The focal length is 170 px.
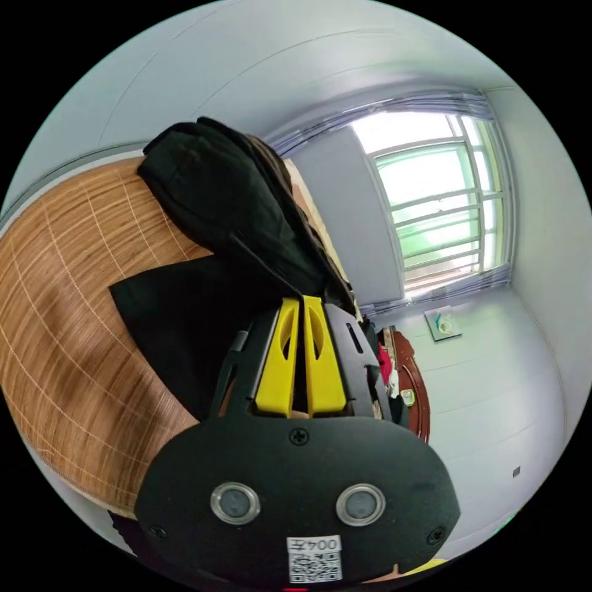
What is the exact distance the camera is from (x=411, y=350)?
2.119 meters

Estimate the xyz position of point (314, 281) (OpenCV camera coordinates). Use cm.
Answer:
(5.2, -5.7, 51.7)

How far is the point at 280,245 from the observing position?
393mm

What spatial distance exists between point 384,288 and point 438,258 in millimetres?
1004

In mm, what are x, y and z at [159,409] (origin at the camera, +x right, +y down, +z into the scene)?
(-199, 156, 174)

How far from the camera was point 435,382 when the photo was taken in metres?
1.621

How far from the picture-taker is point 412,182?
158.2 cm

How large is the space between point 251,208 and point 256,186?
2.10 inches

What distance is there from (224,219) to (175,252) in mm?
117

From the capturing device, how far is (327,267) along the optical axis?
1.798ft

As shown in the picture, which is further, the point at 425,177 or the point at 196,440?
the point at 425,177

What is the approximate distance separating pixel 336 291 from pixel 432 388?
2123 mm

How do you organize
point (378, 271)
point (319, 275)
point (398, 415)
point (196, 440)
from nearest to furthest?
point (196, 440), point (319, 275), point (398, 415), point (378, 271)

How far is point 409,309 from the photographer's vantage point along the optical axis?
2.640m

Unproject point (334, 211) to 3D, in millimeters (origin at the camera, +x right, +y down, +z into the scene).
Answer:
(482, -1145, 2037)

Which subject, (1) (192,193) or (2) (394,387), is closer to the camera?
(1) (192,193)

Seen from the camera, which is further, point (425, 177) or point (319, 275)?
point (425, 177)

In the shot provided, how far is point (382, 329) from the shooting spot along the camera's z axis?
2.512 metres

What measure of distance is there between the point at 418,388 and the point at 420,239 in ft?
6.508

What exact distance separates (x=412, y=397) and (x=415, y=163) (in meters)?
2.782

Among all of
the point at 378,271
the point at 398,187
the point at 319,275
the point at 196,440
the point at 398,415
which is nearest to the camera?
the point at 196,440

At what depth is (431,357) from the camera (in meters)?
1.894

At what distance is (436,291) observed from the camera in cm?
226.0
